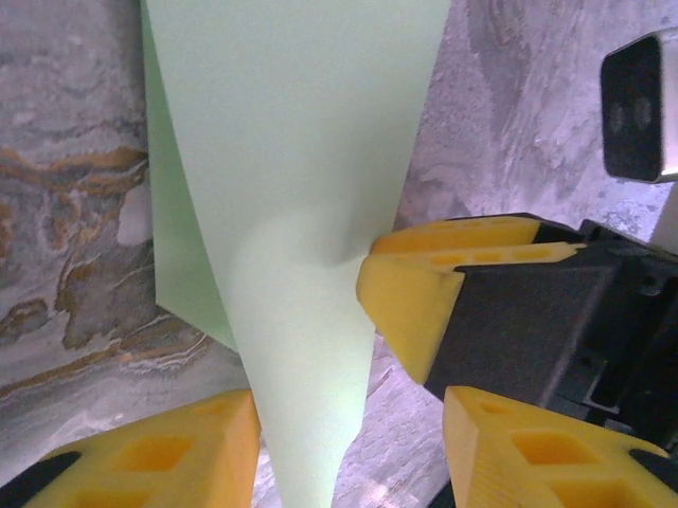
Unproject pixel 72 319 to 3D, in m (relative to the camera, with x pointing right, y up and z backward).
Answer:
(-0.055, -0.013, -0.083)

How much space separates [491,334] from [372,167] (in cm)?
6.8

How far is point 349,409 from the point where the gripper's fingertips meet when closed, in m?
0.102

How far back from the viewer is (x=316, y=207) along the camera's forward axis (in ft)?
0.417

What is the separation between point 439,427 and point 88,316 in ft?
0.958

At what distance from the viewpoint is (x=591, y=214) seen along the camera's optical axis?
0.547m

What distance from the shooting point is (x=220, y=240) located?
0.104 m

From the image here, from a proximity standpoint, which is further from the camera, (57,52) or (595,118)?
(595,118)

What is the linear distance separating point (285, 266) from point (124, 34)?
70 mm

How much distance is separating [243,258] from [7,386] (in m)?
0.055

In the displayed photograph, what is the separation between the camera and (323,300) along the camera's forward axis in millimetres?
146

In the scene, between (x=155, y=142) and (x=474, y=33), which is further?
(x=474, y=33)

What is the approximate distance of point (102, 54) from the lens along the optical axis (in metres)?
0.072

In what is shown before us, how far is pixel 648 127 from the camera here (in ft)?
0.406

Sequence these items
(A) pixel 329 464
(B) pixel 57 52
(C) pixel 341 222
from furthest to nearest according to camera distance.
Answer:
(A) pixel 329 464 > (C) pixel 341 222 > (B) pixel 57 52

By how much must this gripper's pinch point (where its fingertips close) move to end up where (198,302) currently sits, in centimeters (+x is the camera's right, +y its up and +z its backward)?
(-3.8, 2.3, -1.3)

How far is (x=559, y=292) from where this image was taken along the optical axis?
10.3 cm

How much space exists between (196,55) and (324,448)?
0.162 meters

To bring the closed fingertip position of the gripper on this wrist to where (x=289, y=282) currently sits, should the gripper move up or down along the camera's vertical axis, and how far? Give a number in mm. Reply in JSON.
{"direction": "up", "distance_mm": 27}

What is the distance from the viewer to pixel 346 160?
0.430ft

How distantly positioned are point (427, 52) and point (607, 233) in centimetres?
8.9

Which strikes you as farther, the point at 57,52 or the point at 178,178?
the point at 178,178

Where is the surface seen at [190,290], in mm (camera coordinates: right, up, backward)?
(-38, -9, -102)

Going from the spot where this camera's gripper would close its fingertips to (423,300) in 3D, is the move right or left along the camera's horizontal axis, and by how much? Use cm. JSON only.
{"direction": "right", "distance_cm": 2.0}

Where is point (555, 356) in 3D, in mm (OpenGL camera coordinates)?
(55, -26, -107)

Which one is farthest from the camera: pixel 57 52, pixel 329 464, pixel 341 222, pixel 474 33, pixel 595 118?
pixel 595 118

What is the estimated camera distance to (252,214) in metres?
0.109
